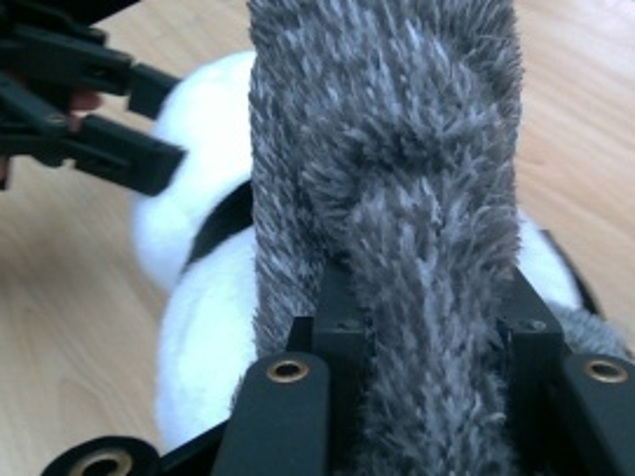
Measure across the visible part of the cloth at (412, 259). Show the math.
Physical size: about 4.7 cm
Endpoints: (257, 263), (514, 257)
Apparent size = sqrt((514 - 257)^2 + (263 - 257)^2) = 257 px
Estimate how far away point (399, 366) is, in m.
0.076
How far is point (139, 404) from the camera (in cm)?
25.3
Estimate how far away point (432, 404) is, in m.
0.073
